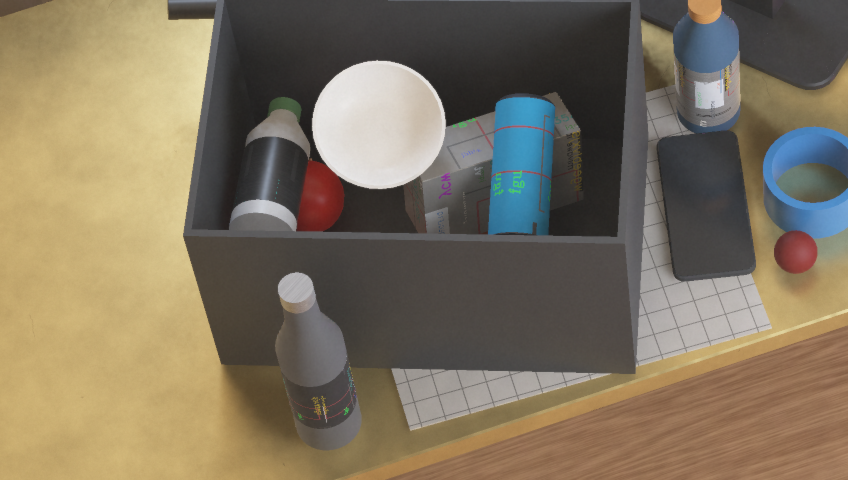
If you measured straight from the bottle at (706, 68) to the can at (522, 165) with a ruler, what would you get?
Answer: 0.23 m
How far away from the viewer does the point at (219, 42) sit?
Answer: 2.85 m
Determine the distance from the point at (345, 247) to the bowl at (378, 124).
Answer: 0.16 m
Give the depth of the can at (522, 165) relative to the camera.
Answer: 2.80 m
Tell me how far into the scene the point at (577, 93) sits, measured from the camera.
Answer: 2.95 m
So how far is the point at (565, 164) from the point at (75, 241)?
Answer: 0.48 m
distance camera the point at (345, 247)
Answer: 2.74 m
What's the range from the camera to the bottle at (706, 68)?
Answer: 2.92 m
